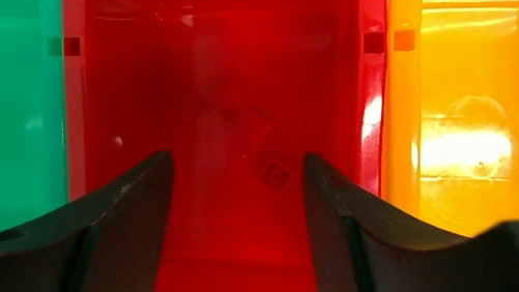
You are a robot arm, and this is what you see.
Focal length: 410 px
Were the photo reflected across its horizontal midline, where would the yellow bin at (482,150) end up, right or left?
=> right
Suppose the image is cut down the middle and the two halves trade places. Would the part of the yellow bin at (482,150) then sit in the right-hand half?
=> no
